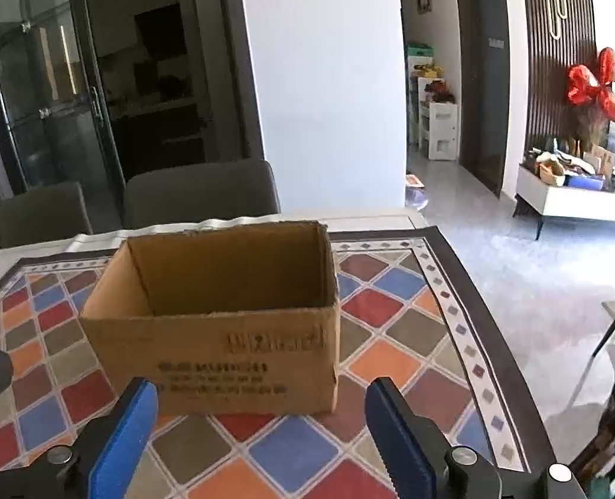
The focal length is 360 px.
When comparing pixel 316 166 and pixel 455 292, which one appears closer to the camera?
pixel 455 292

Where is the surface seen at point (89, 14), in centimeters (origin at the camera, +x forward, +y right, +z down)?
(120.7, -94.9, -113.5)

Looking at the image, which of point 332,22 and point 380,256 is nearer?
point 380,256

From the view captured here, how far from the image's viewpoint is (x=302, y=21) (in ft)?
3.914

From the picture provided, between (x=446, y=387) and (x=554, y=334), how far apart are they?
1.435 metres

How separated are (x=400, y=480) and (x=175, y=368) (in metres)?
0.269

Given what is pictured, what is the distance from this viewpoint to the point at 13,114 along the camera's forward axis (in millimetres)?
1381

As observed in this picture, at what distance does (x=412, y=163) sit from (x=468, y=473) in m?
3.547

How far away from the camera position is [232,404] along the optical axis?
1.097 ft

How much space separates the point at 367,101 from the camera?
1.365 metres

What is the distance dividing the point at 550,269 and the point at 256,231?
2.043 meters

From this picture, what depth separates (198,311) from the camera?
449mm

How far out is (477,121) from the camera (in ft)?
10.241

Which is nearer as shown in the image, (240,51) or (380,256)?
(380,256)

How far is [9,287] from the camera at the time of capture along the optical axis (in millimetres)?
602

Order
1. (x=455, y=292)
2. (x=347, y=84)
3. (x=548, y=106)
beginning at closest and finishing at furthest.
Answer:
(x=455, y=292), (x=347, y=84), (x=548, y=106)

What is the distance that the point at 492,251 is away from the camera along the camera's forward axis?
1976 millimetres

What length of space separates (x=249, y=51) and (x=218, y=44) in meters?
0.224

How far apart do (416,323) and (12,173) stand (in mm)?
2132

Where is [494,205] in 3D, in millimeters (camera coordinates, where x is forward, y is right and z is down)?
(2532, 1439, -357)

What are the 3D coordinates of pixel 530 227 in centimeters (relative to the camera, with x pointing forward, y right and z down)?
(220.9, 156.9, -18.5)

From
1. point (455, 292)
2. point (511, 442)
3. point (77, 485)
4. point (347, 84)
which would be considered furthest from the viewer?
point (347, 84)

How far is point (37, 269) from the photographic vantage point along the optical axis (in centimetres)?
65.7
